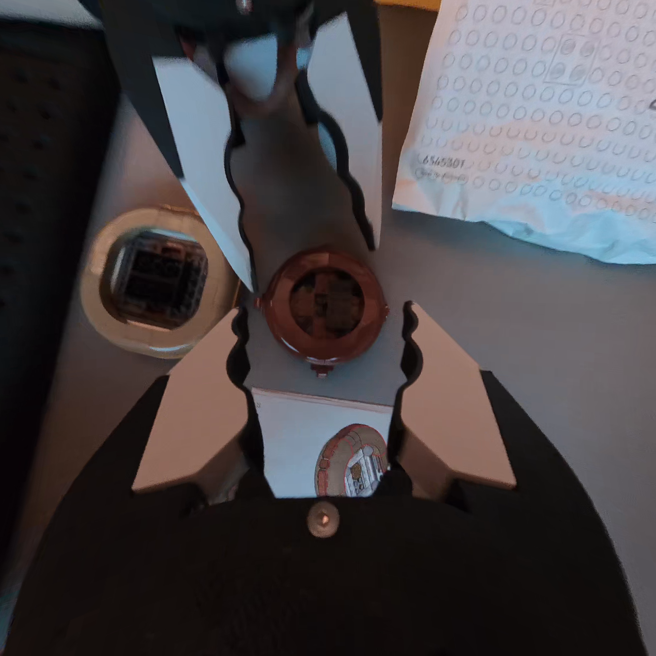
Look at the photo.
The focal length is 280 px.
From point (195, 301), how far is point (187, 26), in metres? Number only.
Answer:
0.13
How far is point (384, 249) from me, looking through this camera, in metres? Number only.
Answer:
0.20
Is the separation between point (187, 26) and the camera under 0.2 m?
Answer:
Yes.
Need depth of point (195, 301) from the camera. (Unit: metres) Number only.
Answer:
0.18
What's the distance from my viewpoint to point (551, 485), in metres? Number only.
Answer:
0.06
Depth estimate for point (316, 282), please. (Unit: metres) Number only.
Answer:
0.18
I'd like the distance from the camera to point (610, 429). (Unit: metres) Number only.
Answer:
0.19
